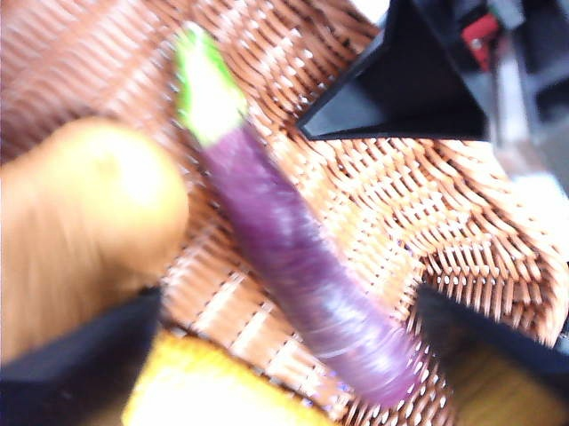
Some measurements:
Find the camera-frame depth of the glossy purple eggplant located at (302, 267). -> 18 centimeters
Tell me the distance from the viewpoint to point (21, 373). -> 6 centimeters
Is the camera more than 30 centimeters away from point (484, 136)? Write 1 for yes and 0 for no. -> 0
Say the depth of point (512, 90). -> 10 centimeters
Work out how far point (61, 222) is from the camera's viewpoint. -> 14 centimeters
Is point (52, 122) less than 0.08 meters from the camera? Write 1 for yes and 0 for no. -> 0
